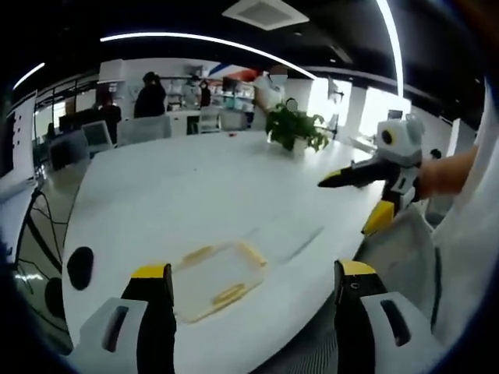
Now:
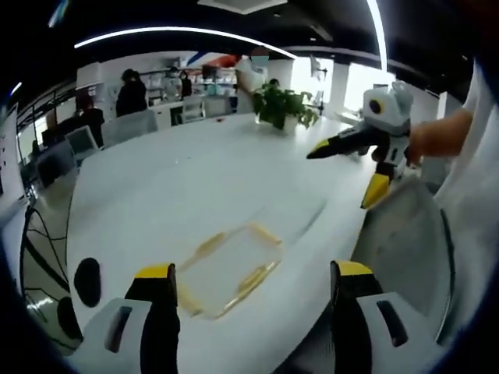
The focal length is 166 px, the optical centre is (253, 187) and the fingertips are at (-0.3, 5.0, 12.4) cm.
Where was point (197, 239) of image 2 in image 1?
[188, 248]
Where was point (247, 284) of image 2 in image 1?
[223, 298]
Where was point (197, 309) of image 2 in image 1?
[175, 311]
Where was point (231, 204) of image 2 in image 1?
[226, 220]
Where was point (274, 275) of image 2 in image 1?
[254, 293]
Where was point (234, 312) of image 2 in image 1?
[208, 320]
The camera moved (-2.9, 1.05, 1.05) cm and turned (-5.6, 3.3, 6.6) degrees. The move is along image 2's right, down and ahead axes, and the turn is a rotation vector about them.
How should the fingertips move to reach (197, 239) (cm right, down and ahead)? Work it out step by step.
Same point in image 1: (188, 248)
Lens distortion: too large to triangulate
Estimated depth ≈ 29.3 cm
Right of the camera ≈ -10.7 cm
Down from the camera ≈ 9.9 cm
From the fingertips = (right, down, depth) - fingertips = (-10.7, 9.9, 29.3) - (-0.3, 5.0, 12.4) = (-10.4, 4.9, 16.9) cm
Would the fingertips close on that exact spot? no
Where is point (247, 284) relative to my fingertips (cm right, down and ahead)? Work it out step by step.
Same point in image 1: (223, 298)
Lens distortion: too large to triangulate
Estimated depth ≈ 21.7 cm
Right of the camera ≈ -0.9 cm
Down from the camera ≈ 14.5 cm
From the fingertips = (right, down, depth) - fingertips = (-0.9, 14.5, 21.7) - (-0.3, 5.0, 12.4) = (-0.6, 9.5, 9.3) cm
Would the fingertips close on that exact spot? no
